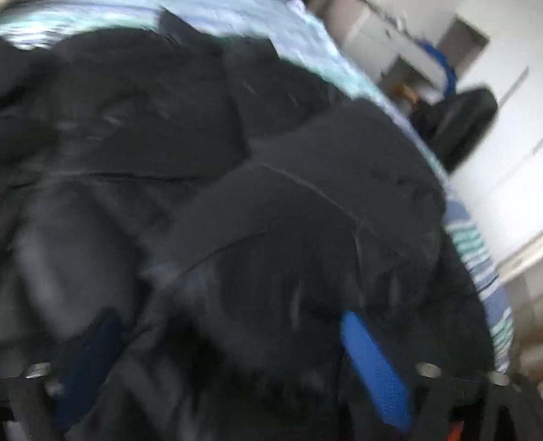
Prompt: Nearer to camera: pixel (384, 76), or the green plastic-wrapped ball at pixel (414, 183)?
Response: Not in this picture.

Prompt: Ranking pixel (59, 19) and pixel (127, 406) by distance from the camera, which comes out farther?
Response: Pixel (59, 19).

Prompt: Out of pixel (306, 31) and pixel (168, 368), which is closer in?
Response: Pixel (168, 368).

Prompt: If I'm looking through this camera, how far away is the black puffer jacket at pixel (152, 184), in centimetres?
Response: 16.6 centimeters.

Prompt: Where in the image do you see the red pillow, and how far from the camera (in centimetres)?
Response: Not in frame.

